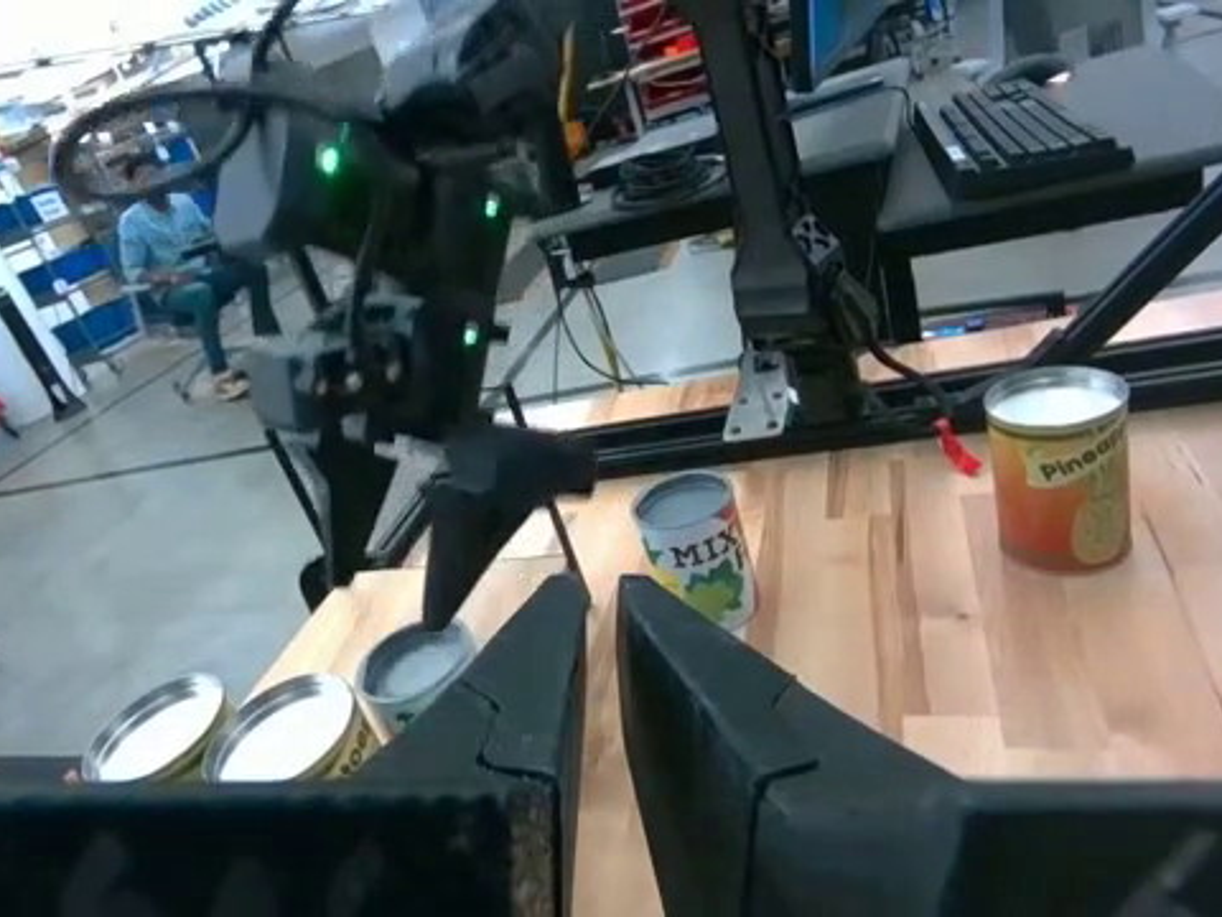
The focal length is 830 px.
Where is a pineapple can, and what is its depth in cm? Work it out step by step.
Position in the image: (1060, 464)
Edge pixels: (1055, 365), (1059, 569)
Apparent span = sqrt((1059 - 1055)**2 + (569 - 365)**2) = 204 px
Physical span ~ 11.7 cm
Depth = focal length * physical span / apparent span = 830 * 11.7 / 204 = 47.6 cm
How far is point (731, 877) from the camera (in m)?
0.062
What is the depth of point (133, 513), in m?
3.912
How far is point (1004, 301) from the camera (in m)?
1.640
